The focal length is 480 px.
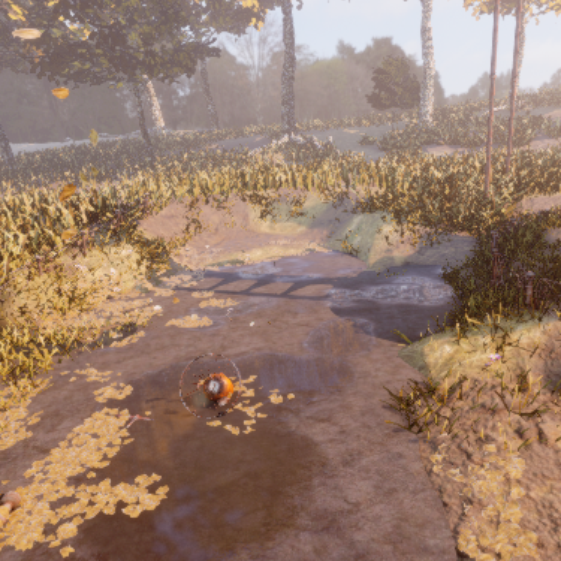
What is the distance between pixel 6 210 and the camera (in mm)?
17698

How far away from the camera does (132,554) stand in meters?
4.90

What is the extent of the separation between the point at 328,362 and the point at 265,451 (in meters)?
2.78

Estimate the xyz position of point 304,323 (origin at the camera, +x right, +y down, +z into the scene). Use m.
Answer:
(0.58, 1.03, 10.88)

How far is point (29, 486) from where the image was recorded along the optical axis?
6.14 m

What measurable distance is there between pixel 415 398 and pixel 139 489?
4168mm

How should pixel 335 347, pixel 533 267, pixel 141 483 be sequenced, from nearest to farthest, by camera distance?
pixel 141 483 → pixel 335 347 → pixel 533 267

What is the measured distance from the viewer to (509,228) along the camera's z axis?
13242mm

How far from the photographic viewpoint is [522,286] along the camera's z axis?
8754mm

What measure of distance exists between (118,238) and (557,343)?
1333cm

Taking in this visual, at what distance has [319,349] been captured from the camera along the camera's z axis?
9.44 meters

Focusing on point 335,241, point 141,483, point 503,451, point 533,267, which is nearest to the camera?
point 503,451

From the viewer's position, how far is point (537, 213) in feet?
50.4

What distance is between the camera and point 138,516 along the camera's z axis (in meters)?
5.42

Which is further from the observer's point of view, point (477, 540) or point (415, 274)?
point (415, 274)

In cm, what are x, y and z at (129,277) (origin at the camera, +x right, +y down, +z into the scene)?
(-458, -2, 1513)

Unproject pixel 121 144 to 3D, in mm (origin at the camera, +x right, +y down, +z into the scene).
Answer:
(-17541, -14970, 56622)

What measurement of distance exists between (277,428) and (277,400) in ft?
2.68

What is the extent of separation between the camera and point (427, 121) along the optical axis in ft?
145

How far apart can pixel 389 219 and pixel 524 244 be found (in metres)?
6.28

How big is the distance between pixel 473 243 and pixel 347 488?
38.2 ft

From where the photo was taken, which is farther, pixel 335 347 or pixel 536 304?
pixel 335 347

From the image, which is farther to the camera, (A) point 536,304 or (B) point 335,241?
(B) point 335,241
